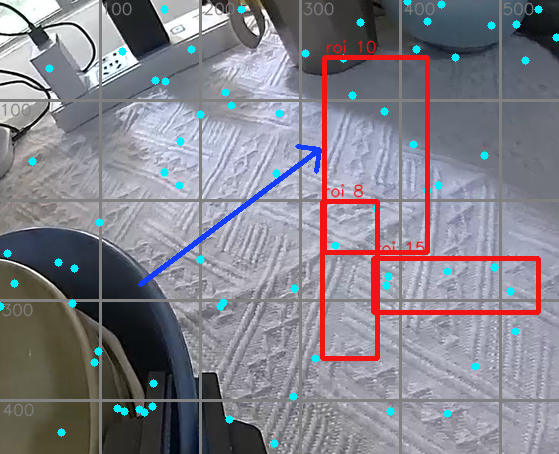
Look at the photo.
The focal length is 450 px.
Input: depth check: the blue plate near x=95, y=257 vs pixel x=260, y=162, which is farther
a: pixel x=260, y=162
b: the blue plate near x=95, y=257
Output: a
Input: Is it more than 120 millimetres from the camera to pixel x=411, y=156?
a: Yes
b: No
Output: a
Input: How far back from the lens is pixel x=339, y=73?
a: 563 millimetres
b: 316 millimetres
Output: b
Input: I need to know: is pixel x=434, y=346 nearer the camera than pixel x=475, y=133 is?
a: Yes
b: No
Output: a
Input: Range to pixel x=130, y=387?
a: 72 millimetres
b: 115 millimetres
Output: b
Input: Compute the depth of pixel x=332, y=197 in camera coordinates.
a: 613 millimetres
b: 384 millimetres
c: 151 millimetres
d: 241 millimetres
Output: d
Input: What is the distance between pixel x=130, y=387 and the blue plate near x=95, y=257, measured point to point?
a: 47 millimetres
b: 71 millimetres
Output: a
